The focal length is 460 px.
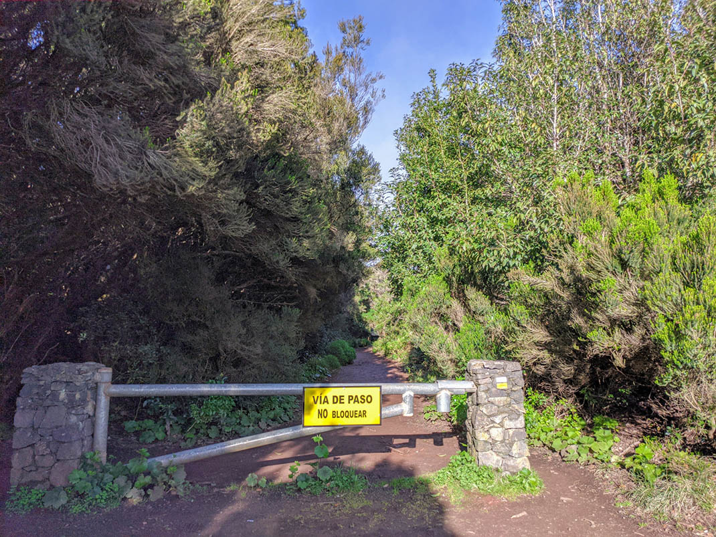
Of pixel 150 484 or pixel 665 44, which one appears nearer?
pixel 150 484

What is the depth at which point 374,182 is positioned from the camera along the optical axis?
14359mm

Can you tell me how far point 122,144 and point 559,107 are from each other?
6.44 meters

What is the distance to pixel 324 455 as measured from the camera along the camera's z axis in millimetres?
4965

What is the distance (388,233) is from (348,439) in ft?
16.7

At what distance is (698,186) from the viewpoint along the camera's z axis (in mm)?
5844

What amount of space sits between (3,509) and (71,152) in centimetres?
354

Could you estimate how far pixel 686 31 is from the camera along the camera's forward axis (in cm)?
607

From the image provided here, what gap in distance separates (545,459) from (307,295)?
18.2 ft

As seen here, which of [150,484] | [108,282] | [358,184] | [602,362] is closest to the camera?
[150,484]

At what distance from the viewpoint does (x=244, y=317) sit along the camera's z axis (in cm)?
807

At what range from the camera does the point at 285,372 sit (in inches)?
337

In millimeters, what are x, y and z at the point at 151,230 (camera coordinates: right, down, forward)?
(-3069, -567, 6820)

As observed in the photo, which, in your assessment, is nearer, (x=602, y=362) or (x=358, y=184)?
(x=602, y=362)

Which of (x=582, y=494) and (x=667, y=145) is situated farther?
(x=667, y=145)

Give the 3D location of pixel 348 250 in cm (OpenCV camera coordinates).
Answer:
(-24, -44, 1116)

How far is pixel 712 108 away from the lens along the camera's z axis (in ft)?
17.3

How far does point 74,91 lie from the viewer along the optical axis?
5.30 meters

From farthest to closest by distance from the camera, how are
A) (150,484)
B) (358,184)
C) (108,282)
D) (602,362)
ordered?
(358,184) → (108,282) → (602,362) → (150,484)

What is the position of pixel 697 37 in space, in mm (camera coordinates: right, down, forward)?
(4031, -2749, 5445)

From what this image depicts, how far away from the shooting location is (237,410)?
787 cm

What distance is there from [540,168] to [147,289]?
6.28 m

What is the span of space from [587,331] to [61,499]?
18.3 feet
